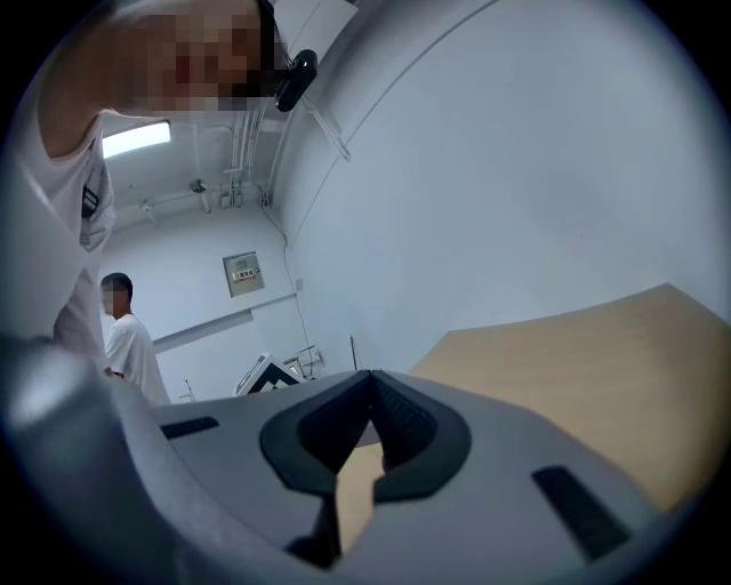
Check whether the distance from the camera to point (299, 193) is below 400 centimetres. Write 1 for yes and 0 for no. 1
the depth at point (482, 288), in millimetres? 661
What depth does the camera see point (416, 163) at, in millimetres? 693
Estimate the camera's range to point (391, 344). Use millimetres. 1212
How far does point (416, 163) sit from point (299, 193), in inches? 52.7
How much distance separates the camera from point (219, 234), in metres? 1.778
